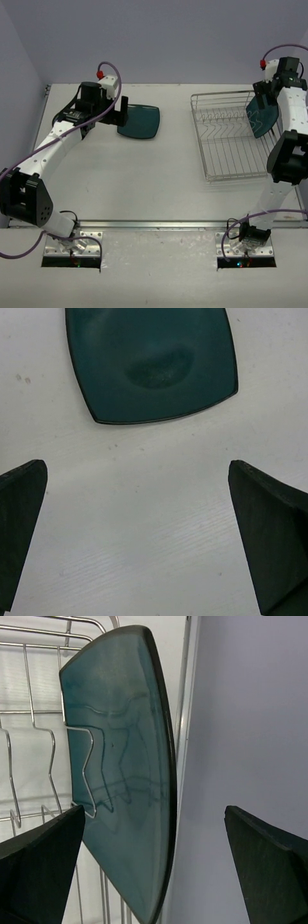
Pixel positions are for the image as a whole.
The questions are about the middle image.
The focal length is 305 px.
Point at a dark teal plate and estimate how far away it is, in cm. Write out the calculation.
Position in the image: (151, 341)
Edge pixels: (71, 358), (229, 324)
Size in pixels = sqrt((229 - 71)^2 + (358 - 324)^2) = 162 px
True size ≈ 18.4 cm
Distance from the camera = focal length * true size / size in pixels = 305 * 18.4 / 162 = 34.6 cm
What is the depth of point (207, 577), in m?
0.35
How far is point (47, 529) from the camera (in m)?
0.34
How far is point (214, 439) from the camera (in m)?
0.36
